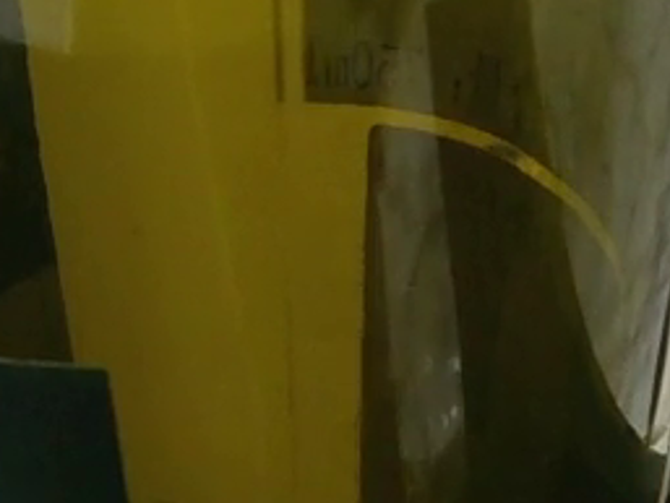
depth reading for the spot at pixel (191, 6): 0.05 m.
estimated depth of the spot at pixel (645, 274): 0.07 m.
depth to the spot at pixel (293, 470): 0.06 m.
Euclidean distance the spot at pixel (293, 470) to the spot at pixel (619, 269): 0.02 m.
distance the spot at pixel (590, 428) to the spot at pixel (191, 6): 0.04 m.
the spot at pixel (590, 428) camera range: 0.07 m.
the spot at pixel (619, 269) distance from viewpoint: 0.07 m.
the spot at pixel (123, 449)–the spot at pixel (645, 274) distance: 0.03 m.
